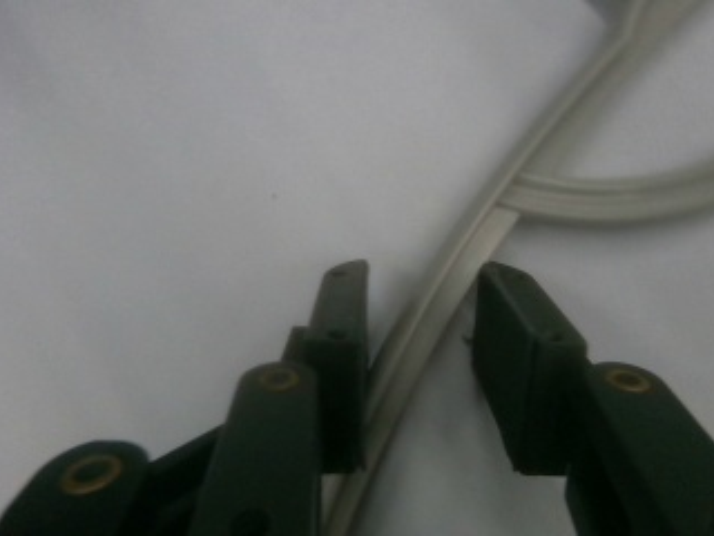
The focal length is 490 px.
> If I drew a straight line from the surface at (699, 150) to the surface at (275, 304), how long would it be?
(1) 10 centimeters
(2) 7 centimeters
1
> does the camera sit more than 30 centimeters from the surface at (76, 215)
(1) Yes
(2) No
2
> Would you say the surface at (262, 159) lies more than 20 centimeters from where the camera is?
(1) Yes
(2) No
2
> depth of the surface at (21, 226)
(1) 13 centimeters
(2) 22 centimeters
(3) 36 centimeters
1
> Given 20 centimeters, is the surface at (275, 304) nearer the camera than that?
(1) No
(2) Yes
2
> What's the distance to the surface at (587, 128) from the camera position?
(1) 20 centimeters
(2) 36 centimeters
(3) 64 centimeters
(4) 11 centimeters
4
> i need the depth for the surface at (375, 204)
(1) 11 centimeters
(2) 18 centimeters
1
